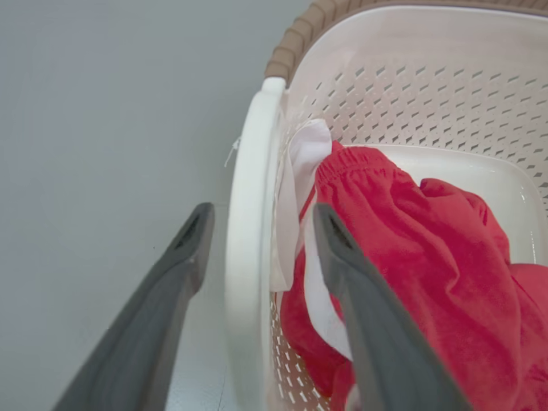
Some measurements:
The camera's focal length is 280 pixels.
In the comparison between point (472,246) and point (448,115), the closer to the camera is point (472,246).
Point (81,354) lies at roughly 21 centimeters from the camera.
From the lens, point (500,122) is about 20 centimeters away.
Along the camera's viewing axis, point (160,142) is 24 centimeters out.
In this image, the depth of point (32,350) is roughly 20 centimeters.
